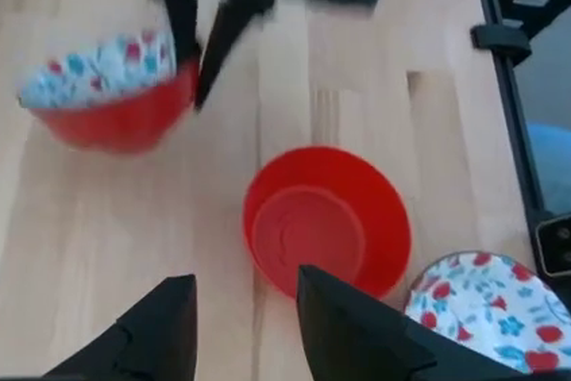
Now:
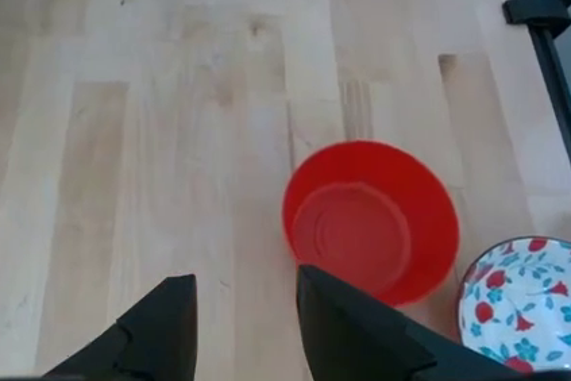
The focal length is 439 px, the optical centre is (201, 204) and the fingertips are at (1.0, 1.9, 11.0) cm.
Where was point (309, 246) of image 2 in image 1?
[269, 245]
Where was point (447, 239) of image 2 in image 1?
[400, 248]
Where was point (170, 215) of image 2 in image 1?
[132, 207]
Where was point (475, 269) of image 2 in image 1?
[423, 279]
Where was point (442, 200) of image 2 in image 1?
[397, 210]
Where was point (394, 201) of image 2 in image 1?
[352, 208]
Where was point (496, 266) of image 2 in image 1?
[442, 278]
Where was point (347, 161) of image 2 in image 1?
[310, 165]
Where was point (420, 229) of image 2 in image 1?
[375, 235]
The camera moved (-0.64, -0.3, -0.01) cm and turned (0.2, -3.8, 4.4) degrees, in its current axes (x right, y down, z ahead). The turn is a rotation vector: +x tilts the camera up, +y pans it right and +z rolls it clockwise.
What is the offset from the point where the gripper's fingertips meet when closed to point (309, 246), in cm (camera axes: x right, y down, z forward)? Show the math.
Same point in image 1: (269, 245)
Lens distortion: small
Without the rotation = (269, 245) rotated by (-0.2, 3.8, -4.4) degrees = (302, 241)
Shift in x = 302 − 309 = -7 px, too small to triangulate
Depth by eye ≈ 32.9 cm
Right of the camera = (x − centre x) × depth / focal length = (309 − 201) × 32.9 / 439 = 8.1 cm
Down from the camera = (y − centre y) × depth / focal length = (246 − 204) × 32.9 / 439 = 3.1 cm
From the fingertips = (right, down, depth) − fingertips = (8.1, 3.1, 32.9) − (1.0, 1.9, 11.0) = (7.1, 1.2, 21.9) cm
Between the fingers? no
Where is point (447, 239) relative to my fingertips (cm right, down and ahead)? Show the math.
Same point in image 1: (400, 248)
Lens distortion: small
Without the rotation = (400, 248) rotated by (-0.2, 3.8, -4.4) degrees = (439, 234)
Shift in x = 439 − 447 = -8 px, too small to triangulate
Depth by eye ≈ 29.1 cm
Right of the camera = (x − centre x) × depth / focal length = (447 − 201) × 29.1 / 439 = 16.3 cm
Down from the camera = (y − centre y) × depth / focal length = (239 − 204) × 29.1 / 439 = 2.3 cm
From the fingertips = (right, down, depth) − fingertips = (16.3, 2.3, 29.1) − (1.0, 1.9, 11.0) = (15.3, 0.4, 18.1) cm
Between the fingers? no
